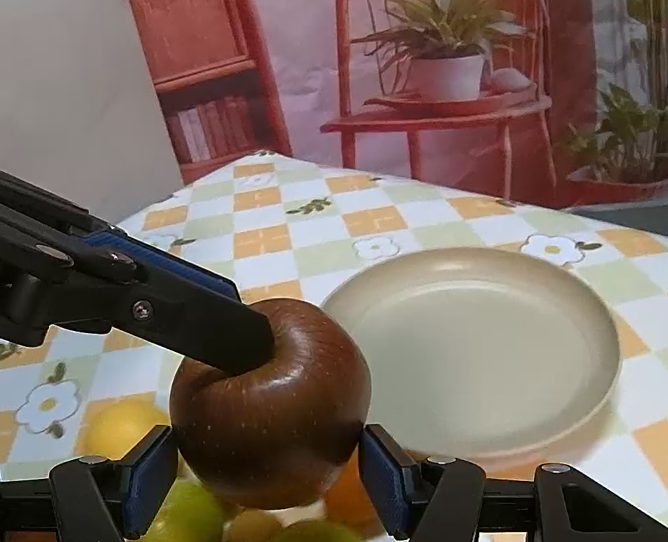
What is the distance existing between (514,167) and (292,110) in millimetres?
456

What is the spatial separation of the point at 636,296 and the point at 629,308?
0.020 meters

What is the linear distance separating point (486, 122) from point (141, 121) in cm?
78.5

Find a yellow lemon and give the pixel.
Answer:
(121, 429)

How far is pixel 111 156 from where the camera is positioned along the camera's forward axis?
1207 mm

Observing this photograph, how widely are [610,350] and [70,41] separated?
4.092 ft

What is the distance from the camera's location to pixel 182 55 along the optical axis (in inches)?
32.69

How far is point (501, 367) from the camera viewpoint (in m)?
0.307

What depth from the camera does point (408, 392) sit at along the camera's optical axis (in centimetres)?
30.3

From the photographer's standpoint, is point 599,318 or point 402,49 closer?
point 599,318

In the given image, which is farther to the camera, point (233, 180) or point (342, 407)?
point (233, 180)

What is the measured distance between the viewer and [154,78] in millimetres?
846

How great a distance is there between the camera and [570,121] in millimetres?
967

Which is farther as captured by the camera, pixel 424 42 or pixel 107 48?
pixel 107 48

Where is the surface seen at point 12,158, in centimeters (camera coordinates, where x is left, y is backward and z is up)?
(82.3, -116.2, 31.2)

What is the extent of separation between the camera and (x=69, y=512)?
0.227 feet

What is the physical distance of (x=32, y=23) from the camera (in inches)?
39.72

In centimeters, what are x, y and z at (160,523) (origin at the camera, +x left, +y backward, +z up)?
(7.4, -20.2, -11.1)

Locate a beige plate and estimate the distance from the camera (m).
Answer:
(594,341), 0.297 m
